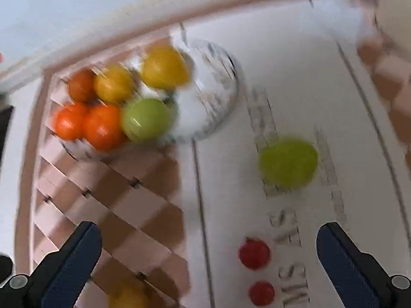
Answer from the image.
The green fruit @ x=288, y=162 is approximately 6 cm in width.
The plate @ x=226, y=95 has a depth from the camera of 33 cm.
Straight-line distance, the plate @ x=226, y=95 to the green fruit @ x=288, y=162: 12 cm.
